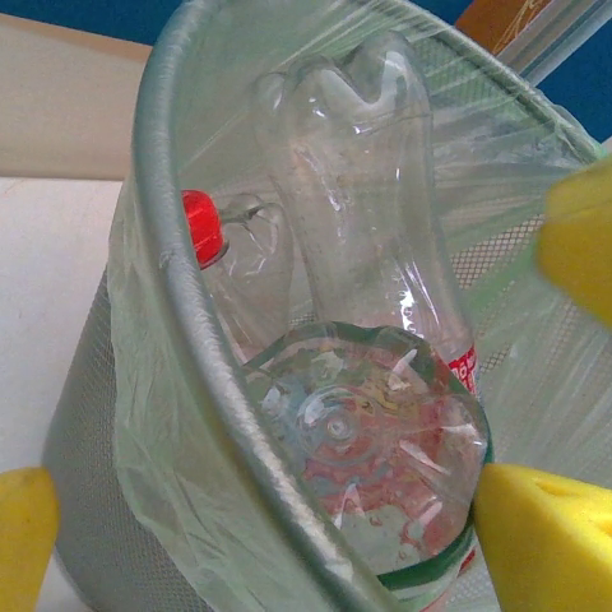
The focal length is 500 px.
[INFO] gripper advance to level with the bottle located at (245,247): 14.4 centimeters.
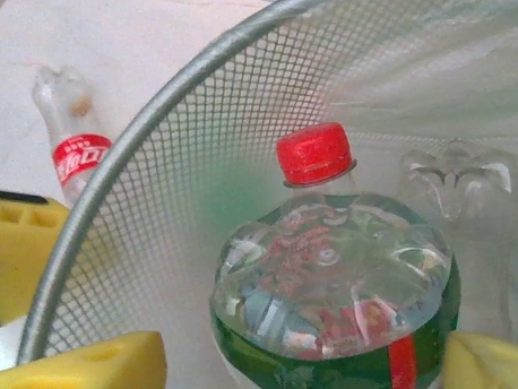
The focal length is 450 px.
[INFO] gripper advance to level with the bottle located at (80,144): 35.2 centimeters.
